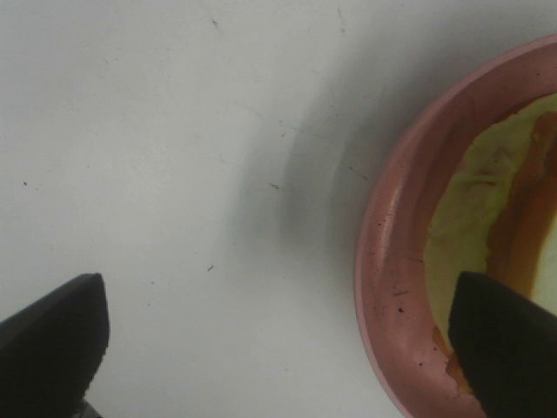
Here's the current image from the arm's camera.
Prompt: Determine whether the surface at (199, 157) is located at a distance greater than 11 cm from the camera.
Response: yes

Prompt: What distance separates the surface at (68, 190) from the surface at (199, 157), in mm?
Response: 68 mm

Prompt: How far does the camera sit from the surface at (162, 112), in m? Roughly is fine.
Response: 0.21 m

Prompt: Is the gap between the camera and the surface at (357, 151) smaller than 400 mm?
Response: yes

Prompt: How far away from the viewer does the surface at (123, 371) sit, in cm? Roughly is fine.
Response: 24 cm

